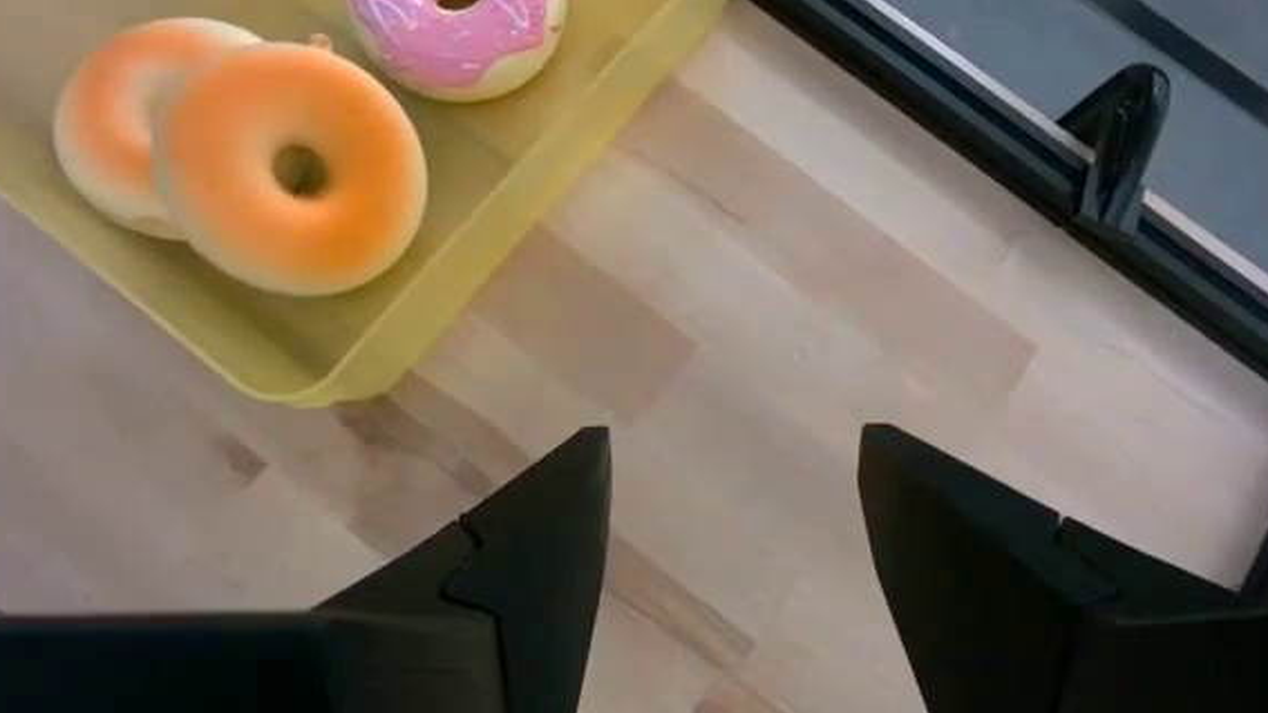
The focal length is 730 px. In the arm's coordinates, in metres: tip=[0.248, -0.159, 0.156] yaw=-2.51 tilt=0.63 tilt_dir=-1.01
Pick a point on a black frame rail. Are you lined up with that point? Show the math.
Black frame rail: pixel (1081, 191)
Spot straight below the gripper: (688, 509)
Error right in the image ≈ 0.162 m
Error up in the image ≈ 0.130 m
Image right, in the arm's axes = (cos(yaw), sin(yaw)) = (cos(-2.51), sin(-2.51)) = (-0.807, -0.590)
Image up, in the arm's axes = (-sin(yaw), cos(yaw)) = (0.590, -0.807)
Move = error right × image right + error up × image up = 0.162 × (-0.807, -0.590) + 0.130 × (0.590, -0.807) = (-0.054, -0.200) m
Target = tip + move = (0.248, -0.159) + (-0.054, -0.200) = (0.194, -0.359) m
Length of the move = √((-0.054)² + (-0.200)²) = 0.207 m
Lined up (within 0.02 m)? 0.207 ≥ 0.02, so no
